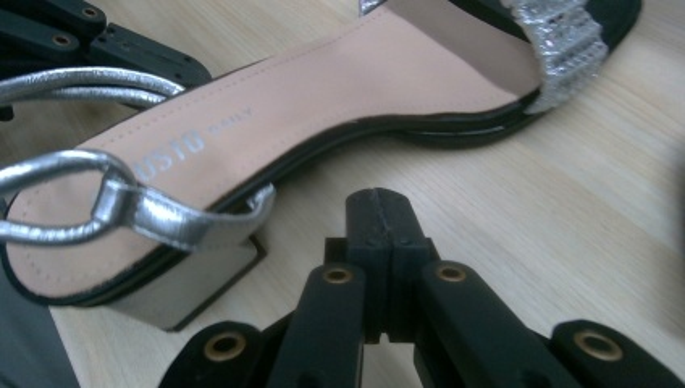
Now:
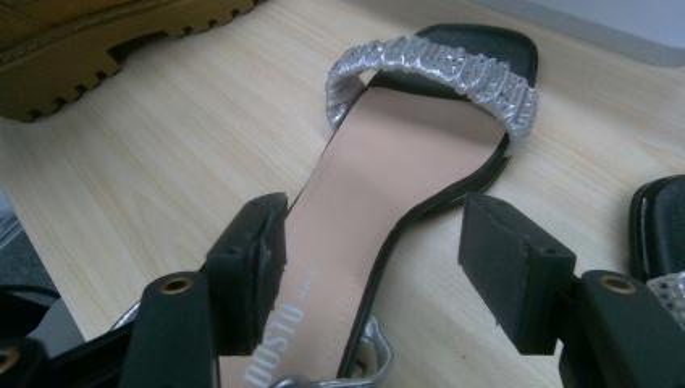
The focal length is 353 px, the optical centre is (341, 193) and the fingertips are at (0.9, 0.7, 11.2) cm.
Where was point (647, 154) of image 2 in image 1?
out of view
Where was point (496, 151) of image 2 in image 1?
[518, 101]
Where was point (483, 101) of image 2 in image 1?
[528, 22]
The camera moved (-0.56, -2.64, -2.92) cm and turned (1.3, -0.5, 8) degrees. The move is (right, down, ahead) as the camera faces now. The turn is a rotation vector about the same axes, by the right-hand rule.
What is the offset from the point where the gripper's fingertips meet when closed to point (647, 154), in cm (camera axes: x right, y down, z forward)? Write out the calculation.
Same point in image 1: out of view, so can't triangulate
Depth ≈ 16.4 cm
Right of the camera ≈ 14.4 cm
Down from the camera ≈ -1.9 cm
From the fingertips = (right, down, depth) − fingertips = (14.4, -1.9, 16.4) − (0.9, 0.7, 11.2) = (13.5, -2.6, 5.2) cm
Would closing now pinch that exact spot? no
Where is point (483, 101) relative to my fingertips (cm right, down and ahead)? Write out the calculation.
Same point in image 1: (528, 22)
Lens distortion: small
Corrected for the turn = (528, 22) rotated by (-1.3, 0.5, -8) degrees = (505, 7)
Shift in y = 7 − 101 = -94 px
Pixels from centre = 7 − 193 = -186 px
Depth = (focal length × move down − pixels from centre × move ahead) / shift = (353 × (-2.64) − (-186) × (-2.92)) / (-94) = (-931.92 − 543.12) / (-94) = -1475.04 / (-94) = 15.7 cm
Right of the camera = (x − centre x) × depth / focal length = (483 − 341) × 15.7 / 353 = 6.3 cm
Down from the camera = (y − centre y) × depth / focal length = (101 − 193) × 15.7 / 353 = -4.1 cm
From the fingertips = (right, down, depth) − fingertips = (6.3, -4.1, 15.7) − (0.9, 0.7, 11.2) = (5.4, -4.8, 4.5) cm
Would closing now pinch that exact spot? no
